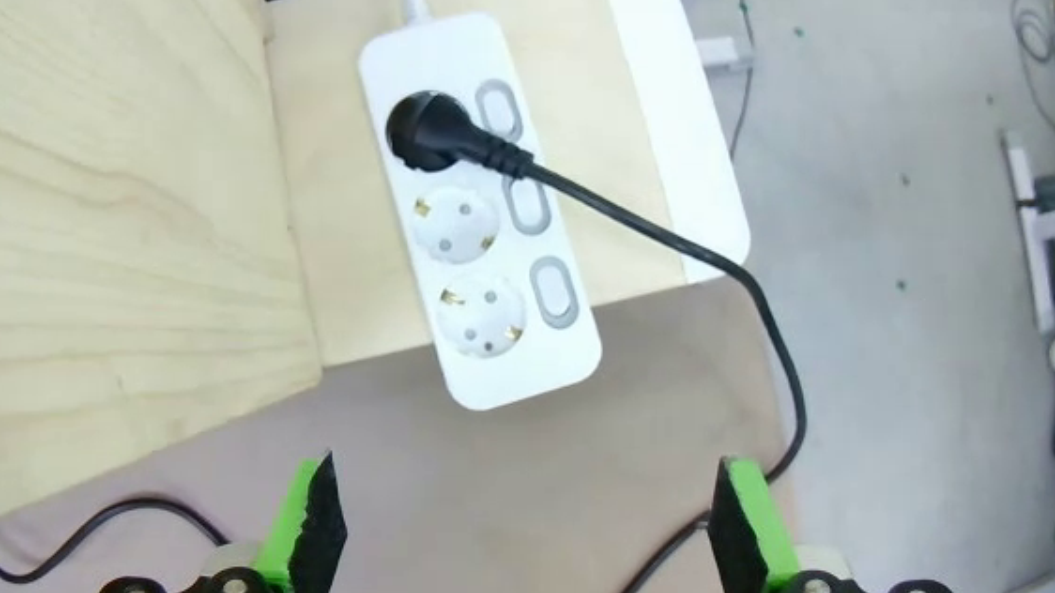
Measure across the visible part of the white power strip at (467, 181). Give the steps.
True span ≈ 17.6 cm
Edges: (419, 22), (533, 394)
Span in the image = √((533 - 419)² + (394 - 22)²) = 389 px
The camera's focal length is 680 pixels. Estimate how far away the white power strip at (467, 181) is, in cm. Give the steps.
Depth = focal length × true span / span in the image = 680 × 17.6 / 389 = 30.8 cm
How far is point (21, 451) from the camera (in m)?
0.08
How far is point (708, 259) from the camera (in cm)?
32.7
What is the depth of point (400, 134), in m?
0.29
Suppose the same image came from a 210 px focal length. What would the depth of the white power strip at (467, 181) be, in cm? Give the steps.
Depth = focal length × true span / span in the image = 210 × 17.6 / 389 = 9.5 cm
